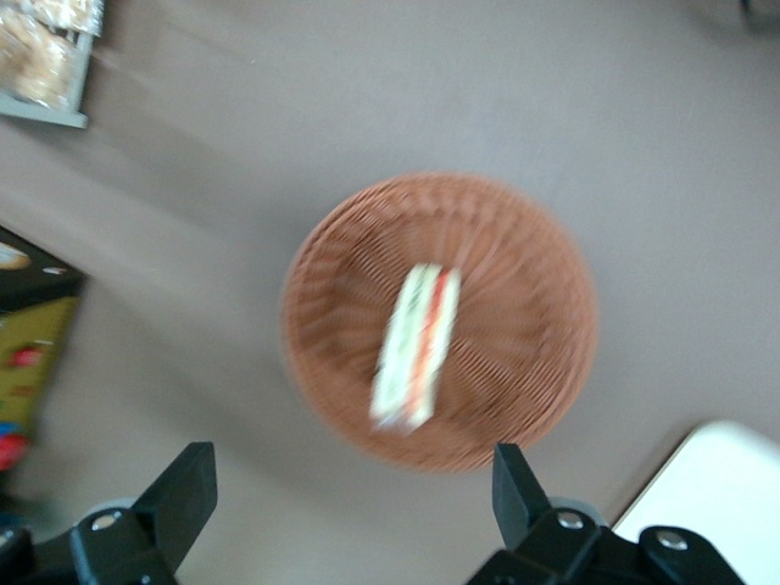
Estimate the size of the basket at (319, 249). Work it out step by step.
Actual size ≈ 28.9 cm
Opposite edges: (283, 322), (596, 322)
Size in pixels = 596 - 283 = 313 px
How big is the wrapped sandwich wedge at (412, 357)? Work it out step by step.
Actual size ≈ 15.5 cm
Opposite edges: (395, 426), (435, 265)
Size in pixels = √((435 - 395)² + (426 - 265)²) = 166 px
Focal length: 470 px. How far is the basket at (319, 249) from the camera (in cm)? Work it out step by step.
Depth = focal length × actual size / size in pixels = 470 × 28.9 / 313 = 43.4 cm
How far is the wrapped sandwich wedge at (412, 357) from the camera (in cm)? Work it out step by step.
Depth = focal length × actual size / size in pixels = 470 × 15.5 / 166 = 43.9 cm
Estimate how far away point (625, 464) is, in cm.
51.1
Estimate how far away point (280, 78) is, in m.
0.458
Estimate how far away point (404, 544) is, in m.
0.564
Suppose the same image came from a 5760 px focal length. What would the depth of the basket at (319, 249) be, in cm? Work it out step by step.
Depth = focal length × actual size / size in pixels = 5760 × 28.9 / 313 = 531.8 cm
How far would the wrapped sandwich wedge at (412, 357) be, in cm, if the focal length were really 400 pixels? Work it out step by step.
Depth = focal length × actual size / size in pixels = 400 × 15.5 / 166 = 37.3 cm
